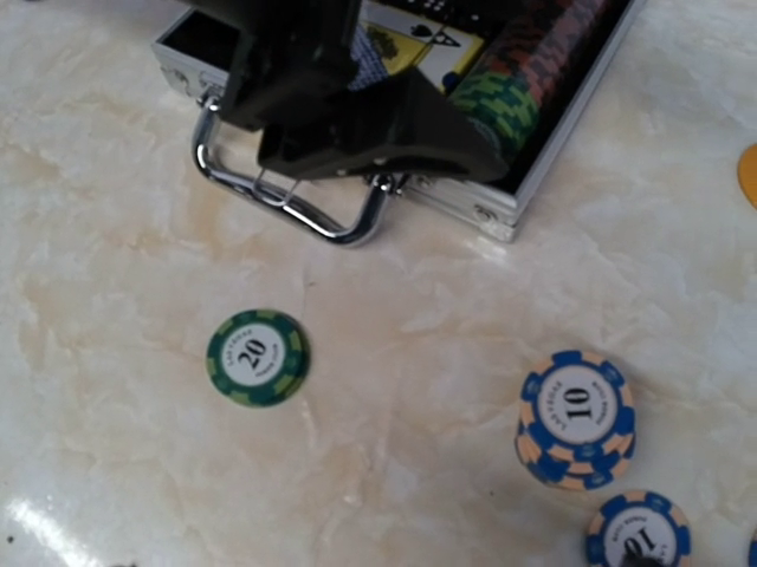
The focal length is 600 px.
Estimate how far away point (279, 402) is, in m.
0.24
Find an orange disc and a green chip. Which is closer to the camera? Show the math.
Orange disc: at (748, 165), depth ≈ 26.6 cm
Green chip: at (258, 351), depth ≈ 24.1 cm
Compare the depths: 24.1 < 26.6
Closer to the camera: green chip
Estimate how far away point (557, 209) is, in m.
0.27
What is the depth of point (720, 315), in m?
0.24
